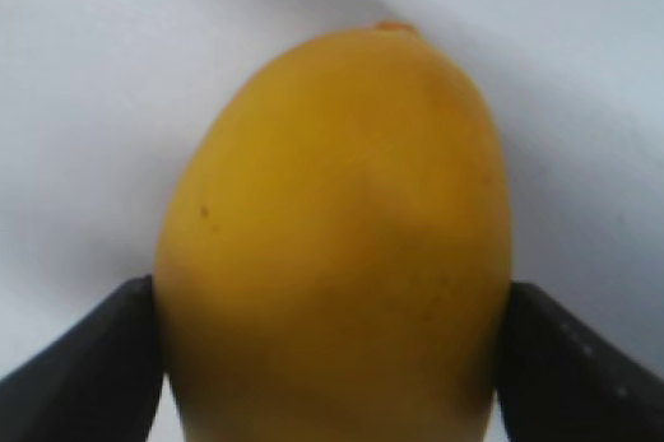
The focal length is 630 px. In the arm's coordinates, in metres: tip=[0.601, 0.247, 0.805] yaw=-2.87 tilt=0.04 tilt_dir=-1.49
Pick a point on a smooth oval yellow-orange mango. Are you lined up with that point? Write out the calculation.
Smooth oval yellow-orange mango: at (340, 259)
Going straight down, the gripper lands at: (326, 325)
Gap right in the picture ≈ 0.002 m
Gap up in the picture ≈ 0.025 m
Picture right, in the arm's axes = (cos(yaw), sin(yaw)) = (cos(-2.87), sin(-2.87)) = (-0.963, -0.268)
Picture up, in the arm's axes = (-sin(yaw), cos(yaw)) = (0.268, -0.963)
Move = gap right × picture right + gap up × picture up = 0.002 × (-0.963, -0.268) + 0.025 × (0.268, -0.963) = (0.005, -0.025) m
Target = tip + move = (0.601, 0.247) + (0.005, -0.025) = (0.606, 0.222) m
Length of the move = √(0.005² + (-0.025)²) = 0.025 m
Lined up (within 0.02 m)? 0.025 ≥ 0.02, so no
